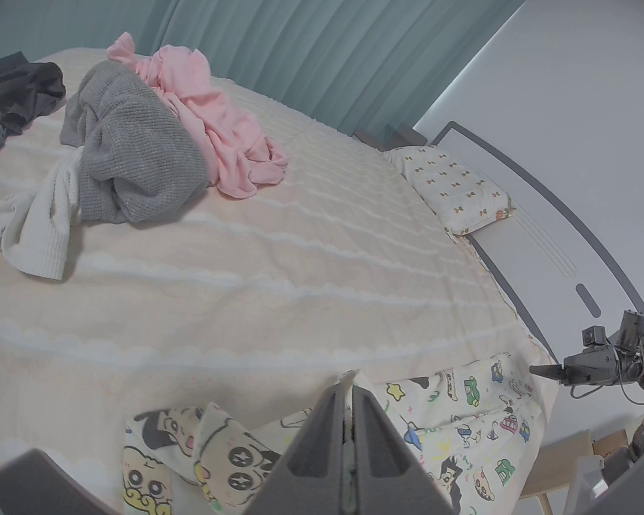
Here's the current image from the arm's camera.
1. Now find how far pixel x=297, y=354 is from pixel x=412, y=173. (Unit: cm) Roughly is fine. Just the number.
109
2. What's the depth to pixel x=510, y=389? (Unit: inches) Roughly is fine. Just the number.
11
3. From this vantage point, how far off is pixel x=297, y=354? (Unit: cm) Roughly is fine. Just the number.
19
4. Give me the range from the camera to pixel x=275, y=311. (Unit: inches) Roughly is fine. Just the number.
8
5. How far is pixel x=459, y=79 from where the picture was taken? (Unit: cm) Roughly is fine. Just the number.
117
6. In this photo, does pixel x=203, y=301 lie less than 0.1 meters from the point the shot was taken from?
no
